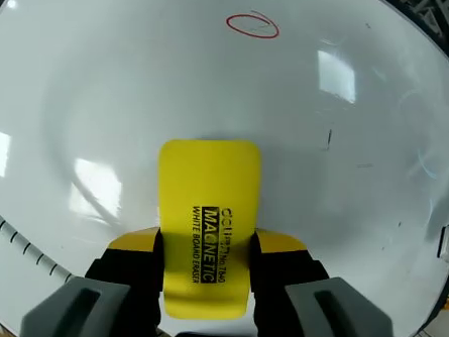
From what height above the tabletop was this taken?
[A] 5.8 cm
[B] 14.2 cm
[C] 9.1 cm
[B]
